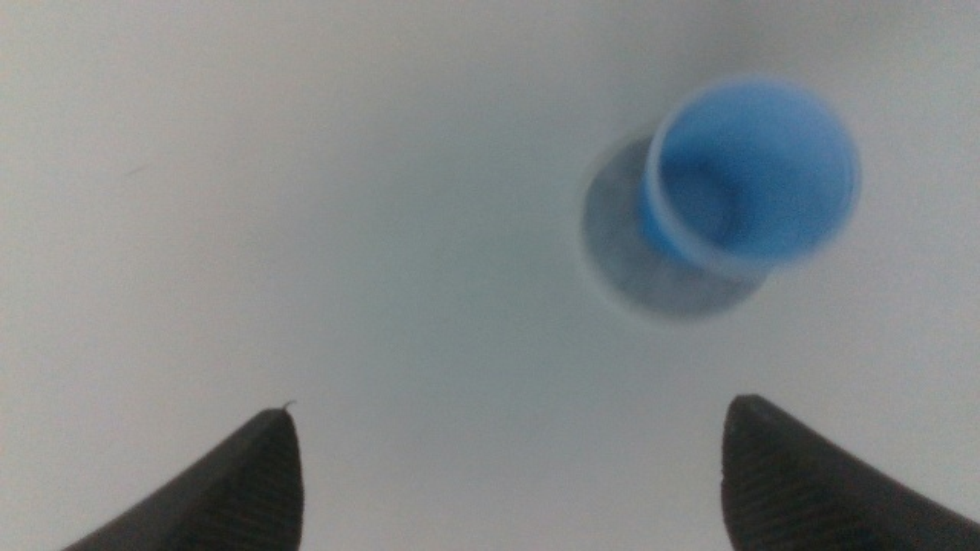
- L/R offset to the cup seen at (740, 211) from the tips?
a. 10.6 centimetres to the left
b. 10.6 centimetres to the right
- b.
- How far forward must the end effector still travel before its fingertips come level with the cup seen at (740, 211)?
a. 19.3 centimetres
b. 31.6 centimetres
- a.
